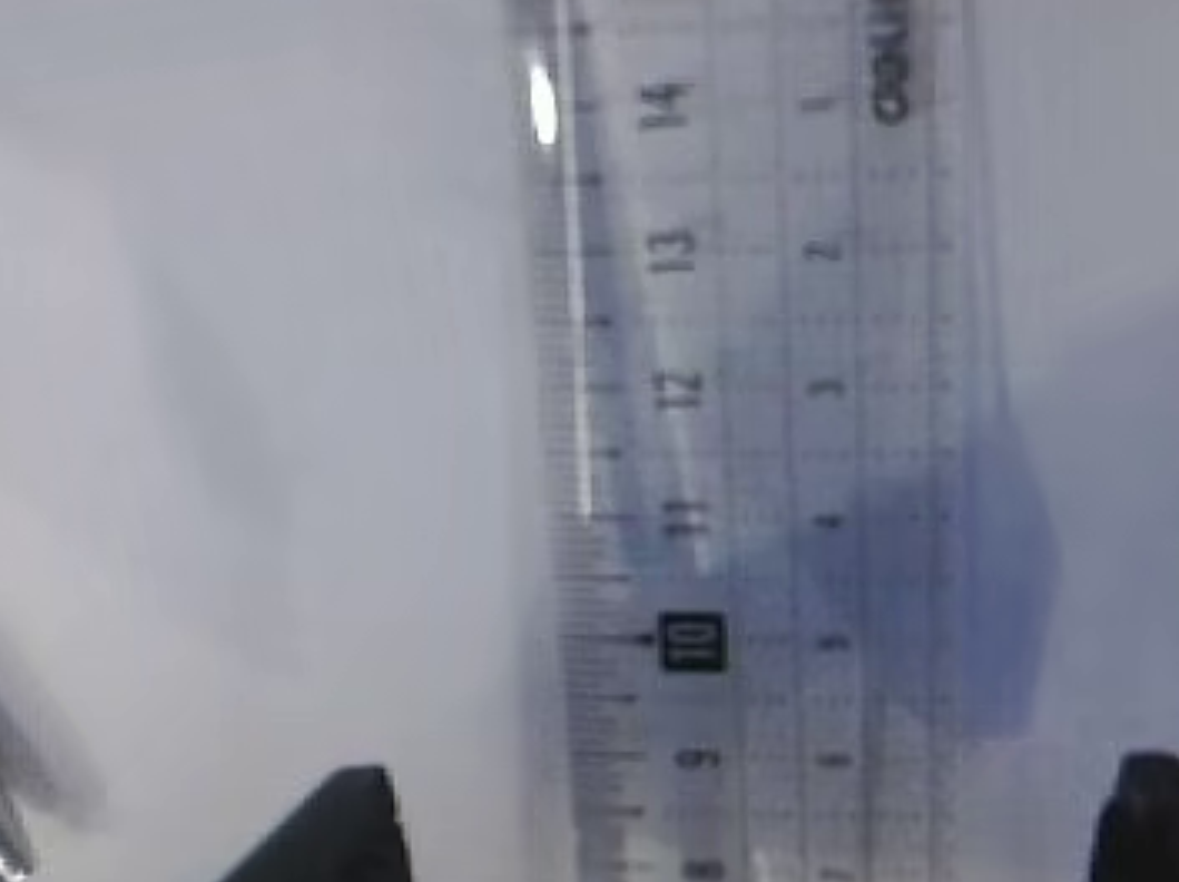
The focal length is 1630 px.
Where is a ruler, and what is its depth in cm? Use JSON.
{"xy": [743, 25], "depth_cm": 10.9}
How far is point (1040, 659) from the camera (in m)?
0.13
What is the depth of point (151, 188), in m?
0.12
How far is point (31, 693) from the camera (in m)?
0.14
